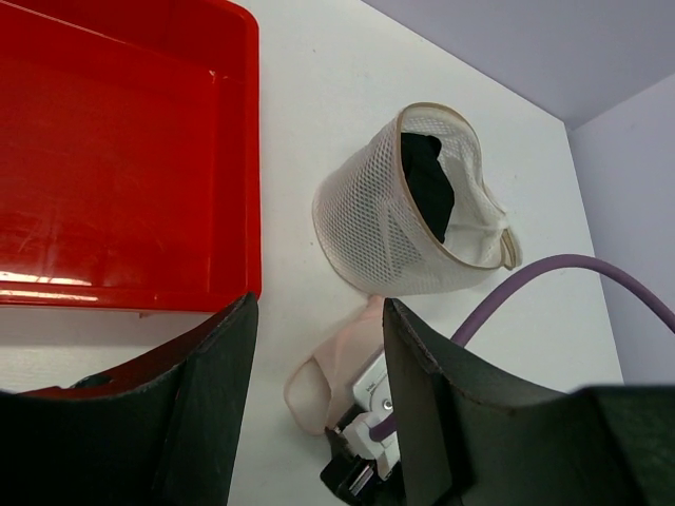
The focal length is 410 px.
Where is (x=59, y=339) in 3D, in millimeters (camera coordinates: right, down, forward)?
(-205, 62, 303)

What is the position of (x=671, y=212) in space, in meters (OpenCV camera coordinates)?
(0.589, -0.076, 0.716)

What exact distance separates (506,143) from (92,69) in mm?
630

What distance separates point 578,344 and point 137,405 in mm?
731

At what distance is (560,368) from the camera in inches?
23.91

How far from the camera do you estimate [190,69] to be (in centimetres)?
42.1

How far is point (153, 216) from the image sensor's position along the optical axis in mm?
361

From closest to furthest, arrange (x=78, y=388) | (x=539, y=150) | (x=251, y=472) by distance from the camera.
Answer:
(x=78, y=388) < (x=251, y=472) < (x=539, y=150)

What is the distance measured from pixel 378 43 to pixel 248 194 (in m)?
0.409

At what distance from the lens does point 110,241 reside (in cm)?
33.7

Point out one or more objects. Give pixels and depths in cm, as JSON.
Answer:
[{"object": "tray", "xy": [107, 158], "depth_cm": 35.5}, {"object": "laundry bag", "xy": [374, 226], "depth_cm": 38.1}]

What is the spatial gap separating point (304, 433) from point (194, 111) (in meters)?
0.329

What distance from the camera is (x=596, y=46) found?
70.1 cm

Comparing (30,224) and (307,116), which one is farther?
(307,116)

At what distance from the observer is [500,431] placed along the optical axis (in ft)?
0.157

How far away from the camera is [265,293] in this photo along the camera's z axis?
398mm

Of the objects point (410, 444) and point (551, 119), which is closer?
point (410, 444)

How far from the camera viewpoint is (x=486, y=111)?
718 millimetres
